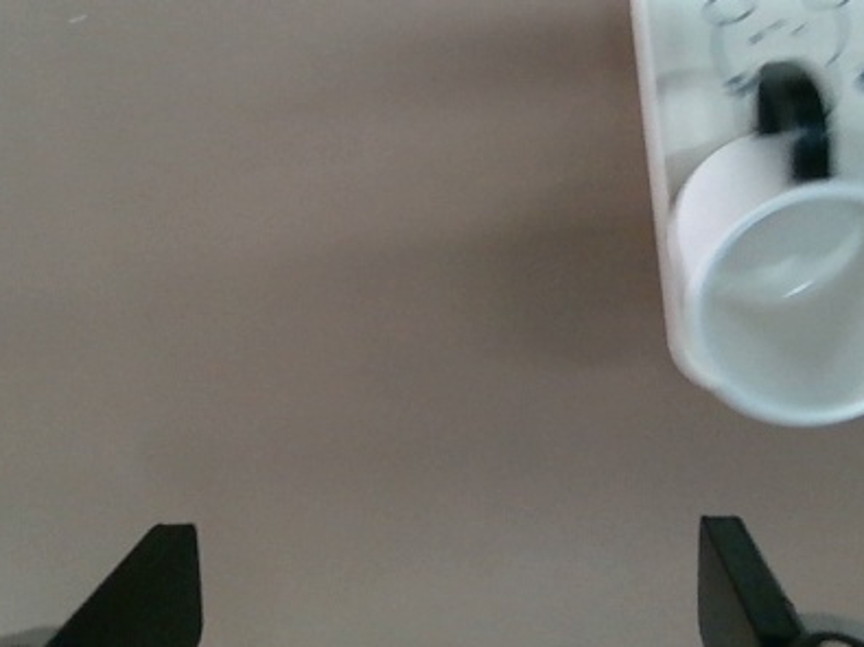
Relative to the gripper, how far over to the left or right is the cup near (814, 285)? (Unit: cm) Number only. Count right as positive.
+15.1
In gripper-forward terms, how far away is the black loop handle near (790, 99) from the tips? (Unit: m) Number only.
0.139
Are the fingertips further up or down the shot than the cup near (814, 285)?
down
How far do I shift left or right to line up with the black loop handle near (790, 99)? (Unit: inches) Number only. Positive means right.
+4.3
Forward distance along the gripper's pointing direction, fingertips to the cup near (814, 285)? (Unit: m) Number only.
0.226
